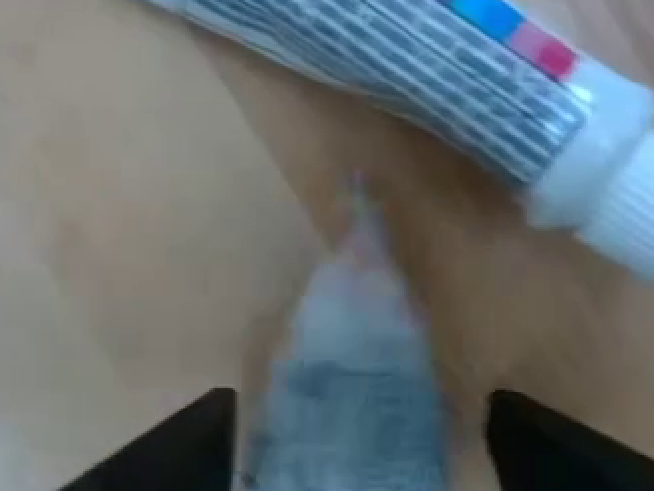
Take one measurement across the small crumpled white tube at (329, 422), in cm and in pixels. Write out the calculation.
Physical span: about 3.1 cm
Edges: (253, 422), (448, 422)
Span in pixels = 448 - 253 = 195 px
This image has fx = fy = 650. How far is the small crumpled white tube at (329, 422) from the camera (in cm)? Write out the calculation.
Distance = focal length * physical span / span in pixels = 650 * 3.1 / 195 = 10.3 cm
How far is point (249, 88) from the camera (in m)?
0.10
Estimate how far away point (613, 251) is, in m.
0.08
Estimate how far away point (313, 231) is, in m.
0.10
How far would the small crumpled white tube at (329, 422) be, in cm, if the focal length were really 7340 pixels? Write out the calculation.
Distance = focal length * physical span / span in pixels = 7340 * 3.1 / 195 = 116.7 cm
